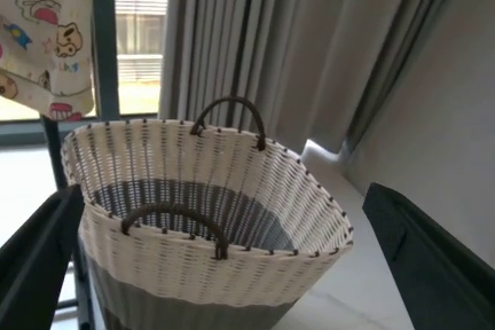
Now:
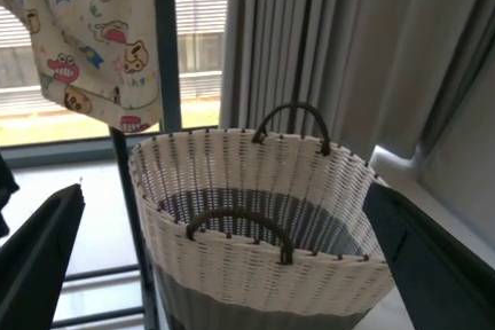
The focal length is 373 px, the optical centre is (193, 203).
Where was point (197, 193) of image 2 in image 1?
[134, 183]
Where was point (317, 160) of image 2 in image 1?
[253, 155]
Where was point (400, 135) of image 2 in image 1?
[329, 131]
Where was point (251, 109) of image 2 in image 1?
[191, 98]
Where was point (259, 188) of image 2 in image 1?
[196, 180]
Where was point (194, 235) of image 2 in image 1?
[129, 230]
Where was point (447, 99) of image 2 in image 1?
[371, 99]
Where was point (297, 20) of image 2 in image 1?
[238, 12]
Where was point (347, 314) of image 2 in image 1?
[277, 304]
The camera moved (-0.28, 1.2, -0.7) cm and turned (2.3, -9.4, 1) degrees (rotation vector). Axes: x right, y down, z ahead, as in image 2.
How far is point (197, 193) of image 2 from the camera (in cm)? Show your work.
In image 1: (134, 183)
Lens distortion: small
With the camera's turn undone = (134, 183) rotated by (-2.3, 9.4, -1) degrees = (196, 199)
Parallax in y = 199 - 193 = 6 px, too small to triangulate
Depth by eye ≈ 77.5 cm
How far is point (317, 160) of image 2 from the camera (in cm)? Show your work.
In image 1: (253, 155)
Lens distortion: small
With the camera's turn undone = (253, 155) rotated by (-2.3, 9.4, -1) degrees = (317, 167)
Parallax in y = 167 - 160 = 7 px, too small to triangulate
Depth by eye ≈ 68.7 cm
